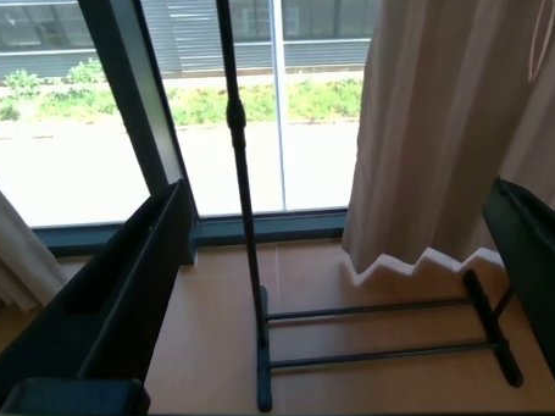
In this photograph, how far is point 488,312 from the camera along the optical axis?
4.092 feet

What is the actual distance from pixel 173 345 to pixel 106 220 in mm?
591

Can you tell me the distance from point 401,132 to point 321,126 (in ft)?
1.227

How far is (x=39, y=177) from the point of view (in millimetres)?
1491

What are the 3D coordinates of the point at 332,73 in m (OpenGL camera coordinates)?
(0.167, 0.408, -1.201)

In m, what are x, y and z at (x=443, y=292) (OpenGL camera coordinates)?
(0.575, -0.291, -1.341)

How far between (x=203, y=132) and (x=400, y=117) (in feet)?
2.014

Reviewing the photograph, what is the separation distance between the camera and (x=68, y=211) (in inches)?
61.56

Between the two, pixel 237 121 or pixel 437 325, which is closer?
pixel 237 121

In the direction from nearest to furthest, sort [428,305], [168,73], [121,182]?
[168,73] → [428,305] → [121,182]

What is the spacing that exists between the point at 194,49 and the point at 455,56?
65.3cm

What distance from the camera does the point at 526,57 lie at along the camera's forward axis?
85.6cm

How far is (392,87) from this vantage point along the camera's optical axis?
2.885ft

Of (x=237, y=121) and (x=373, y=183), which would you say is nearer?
(x=237, y=121)

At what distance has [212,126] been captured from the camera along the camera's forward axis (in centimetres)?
125.0

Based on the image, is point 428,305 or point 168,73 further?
point 428,305

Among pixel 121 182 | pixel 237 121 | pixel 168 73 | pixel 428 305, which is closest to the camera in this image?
pixel 237 121

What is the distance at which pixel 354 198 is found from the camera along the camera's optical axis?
1.201m

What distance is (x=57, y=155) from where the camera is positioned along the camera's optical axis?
1.440 meters

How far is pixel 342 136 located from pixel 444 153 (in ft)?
1.334

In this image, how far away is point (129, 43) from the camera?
36.20 inches

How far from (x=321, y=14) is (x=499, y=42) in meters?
0.469

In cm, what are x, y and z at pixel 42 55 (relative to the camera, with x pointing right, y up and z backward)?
(-67.4, 44.0, -120.2)
